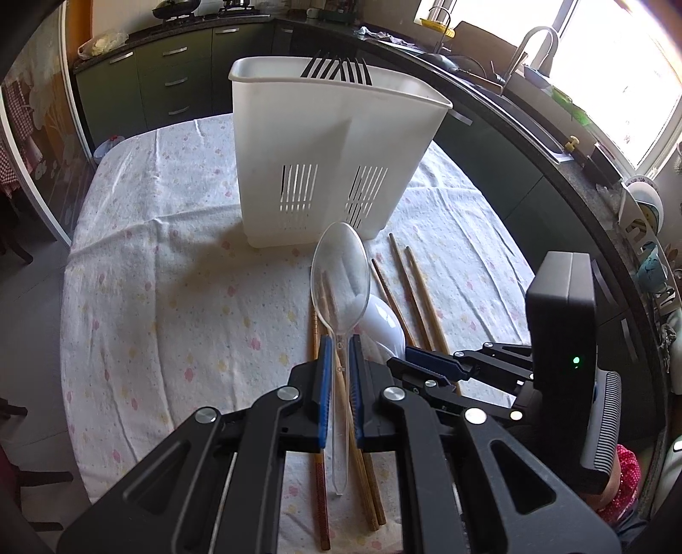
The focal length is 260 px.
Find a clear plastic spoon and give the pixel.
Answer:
(341, 281)

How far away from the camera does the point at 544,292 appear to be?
0.234ft

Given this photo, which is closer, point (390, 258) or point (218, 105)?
point (390, 258)

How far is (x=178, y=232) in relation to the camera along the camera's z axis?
0.731ft

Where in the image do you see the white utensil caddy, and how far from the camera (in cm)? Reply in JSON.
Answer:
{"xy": [333, 149], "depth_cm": 15.4}

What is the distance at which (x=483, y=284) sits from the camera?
0.276m

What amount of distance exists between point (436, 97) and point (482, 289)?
21.2cm

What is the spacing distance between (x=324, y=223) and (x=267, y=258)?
0.197 ft

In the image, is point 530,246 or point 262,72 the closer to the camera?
point 262,72

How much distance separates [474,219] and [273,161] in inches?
11.70

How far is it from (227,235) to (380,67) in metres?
0.868

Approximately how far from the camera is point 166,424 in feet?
0.470

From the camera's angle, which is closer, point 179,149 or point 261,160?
point 261,160

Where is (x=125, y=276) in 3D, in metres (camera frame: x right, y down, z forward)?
(-0.203, -0.003, 0.188)

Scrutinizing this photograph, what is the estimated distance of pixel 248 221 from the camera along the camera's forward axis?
0.653 feet

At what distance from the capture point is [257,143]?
13.6cm

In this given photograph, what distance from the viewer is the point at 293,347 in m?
0.198

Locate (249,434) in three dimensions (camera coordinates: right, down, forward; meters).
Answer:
(-0.024, 0.041, 0.058)

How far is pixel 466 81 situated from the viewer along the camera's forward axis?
62.1cm

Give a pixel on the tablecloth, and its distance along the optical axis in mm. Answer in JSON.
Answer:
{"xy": [171, 273], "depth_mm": 202}
